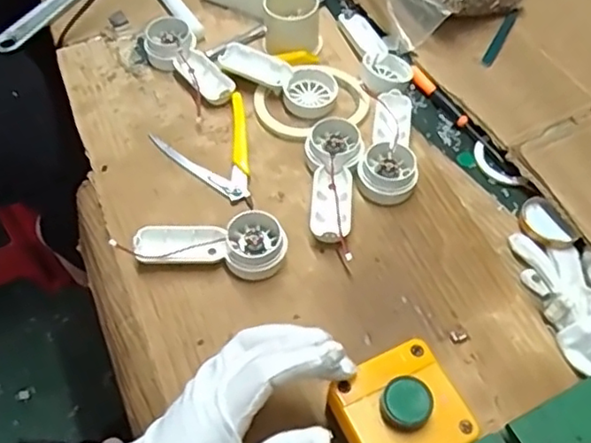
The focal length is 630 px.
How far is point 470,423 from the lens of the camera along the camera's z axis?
0.364 meters

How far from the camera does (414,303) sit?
465mm

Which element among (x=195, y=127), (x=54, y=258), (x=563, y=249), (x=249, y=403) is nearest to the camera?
(x=249, y=403)

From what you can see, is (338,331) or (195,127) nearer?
(338,331)

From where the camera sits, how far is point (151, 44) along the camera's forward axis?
598 millimetres

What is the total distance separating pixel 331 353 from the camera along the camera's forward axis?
1.141 ft

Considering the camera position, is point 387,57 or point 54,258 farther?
point 54,258

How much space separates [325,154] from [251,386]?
0.234 m

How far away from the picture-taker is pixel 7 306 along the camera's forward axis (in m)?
1.161

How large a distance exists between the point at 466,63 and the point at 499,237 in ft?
0.630

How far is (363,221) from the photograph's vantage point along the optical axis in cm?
50.3

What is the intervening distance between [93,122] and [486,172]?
34.7 cm

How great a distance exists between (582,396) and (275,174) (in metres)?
0.284

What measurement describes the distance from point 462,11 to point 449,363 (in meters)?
0.341

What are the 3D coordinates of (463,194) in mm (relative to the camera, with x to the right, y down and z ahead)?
(139, -22, 527)

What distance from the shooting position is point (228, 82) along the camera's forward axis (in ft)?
1.884

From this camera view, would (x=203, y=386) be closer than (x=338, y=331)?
Yes

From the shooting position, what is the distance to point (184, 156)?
21.20 inches

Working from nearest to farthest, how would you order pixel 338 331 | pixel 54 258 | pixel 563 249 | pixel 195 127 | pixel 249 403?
1. pixel 249 403
2. pixel 338 331
3. pixel 563 249
4. pixel 195 127
5. pixel 54 258

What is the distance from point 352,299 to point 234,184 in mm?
140

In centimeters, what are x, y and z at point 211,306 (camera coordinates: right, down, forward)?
(-6.2, 6.2, 46.2)

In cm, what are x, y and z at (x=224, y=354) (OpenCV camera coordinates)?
(-4.2, 7.9, 37.8)

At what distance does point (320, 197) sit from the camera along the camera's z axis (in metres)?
0.506
